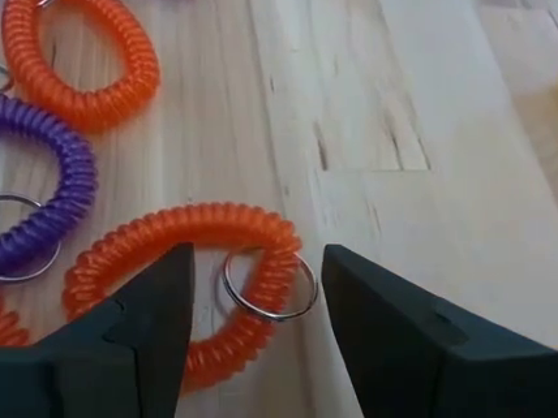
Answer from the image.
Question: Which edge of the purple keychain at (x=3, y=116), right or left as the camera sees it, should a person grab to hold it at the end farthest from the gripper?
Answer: left

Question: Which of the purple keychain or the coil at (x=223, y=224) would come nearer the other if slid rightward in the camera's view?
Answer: the purple keychain

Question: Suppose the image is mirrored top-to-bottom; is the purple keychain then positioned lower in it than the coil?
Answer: yes

